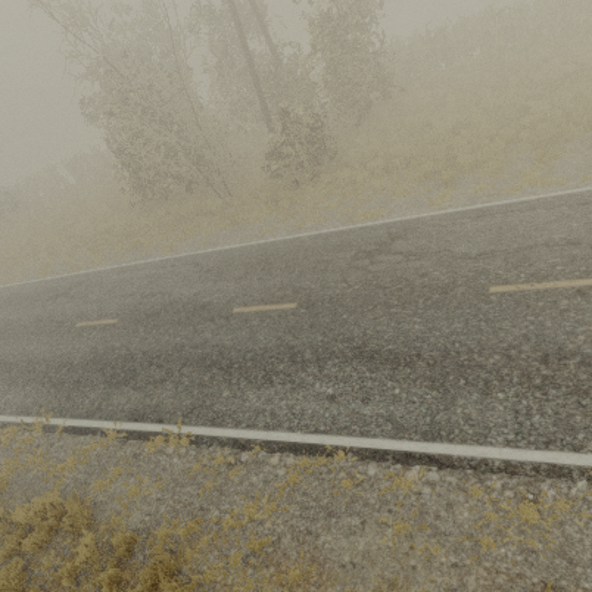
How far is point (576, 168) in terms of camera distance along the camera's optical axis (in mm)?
12550

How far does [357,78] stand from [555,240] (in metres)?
11.8

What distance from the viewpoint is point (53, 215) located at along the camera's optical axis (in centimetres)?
2628

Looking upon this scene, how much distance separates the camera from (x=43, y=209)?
30004mm

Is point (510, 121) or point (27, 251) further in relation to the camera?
point (27, 251)

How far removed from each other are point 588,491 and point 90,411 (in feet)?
31.5

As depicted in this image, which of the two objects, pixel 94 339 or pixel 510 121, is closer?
pixel 94 339

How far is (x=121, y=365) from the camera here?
11576mm

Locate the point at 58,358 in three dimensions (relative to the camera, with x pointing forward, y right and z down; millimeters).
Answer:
(12951, -6881, 1813)

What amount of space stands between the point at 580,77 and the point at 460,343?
44.3ft

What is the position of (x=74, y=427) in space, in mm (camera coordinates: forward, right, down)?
(10344, -5161, 3066)

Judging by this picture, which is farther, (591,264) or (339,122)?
(339,122)

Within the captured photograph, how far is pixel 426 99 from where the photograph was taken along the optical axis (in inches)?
773

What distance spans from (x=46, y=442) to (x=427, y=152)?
14.0 metres

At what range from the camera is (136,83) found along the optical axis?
2353 centimetres

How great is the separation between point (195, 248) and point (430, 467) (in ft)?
39.1

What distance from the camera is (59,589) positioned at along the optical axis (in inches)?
283

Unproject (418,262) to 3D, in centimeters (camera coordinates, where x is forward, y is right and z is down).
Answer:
(1096, 272, -71)

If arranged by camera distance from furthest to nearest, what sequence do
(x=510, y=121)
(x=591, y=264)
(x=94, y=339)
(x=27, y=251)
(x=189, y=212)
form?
(x=27, y=251) → (x=189, y=212) → (x=510, y=121) → (x=94, y=339) → (x=591, y=264)

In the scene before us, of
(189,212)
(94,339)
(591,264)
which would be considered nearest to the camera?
(591,264)

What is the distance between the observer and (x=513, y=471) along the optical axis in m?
6.58
